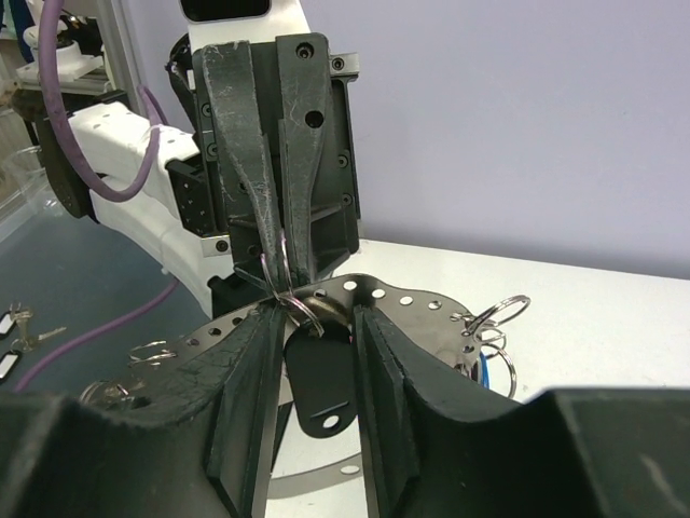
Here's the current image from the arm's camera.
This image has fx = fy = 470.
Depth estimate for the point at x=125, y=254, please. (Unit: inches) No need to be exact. The camera is 26 inches from the point at x=125, y=254.
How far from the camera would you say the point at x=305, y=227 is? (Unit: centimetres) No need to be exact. I'd estimate 16 centimetres.
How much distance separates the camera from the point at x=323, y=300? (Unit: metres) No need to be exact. I'd estimate 0.14 metres.
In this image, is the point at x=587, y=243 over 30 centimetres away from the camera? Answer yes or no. Yes
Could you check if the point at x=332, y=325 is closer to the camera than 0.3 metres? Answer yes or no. Yes
